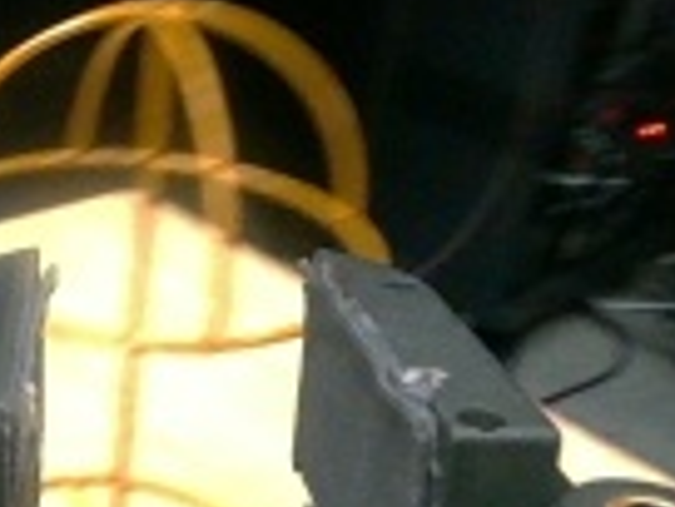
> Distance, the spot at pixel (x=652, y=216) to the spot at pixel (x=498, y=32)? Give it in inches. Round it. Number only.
32
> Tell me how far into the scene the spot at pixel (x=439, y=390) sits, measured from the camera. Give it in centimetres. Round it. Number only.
8
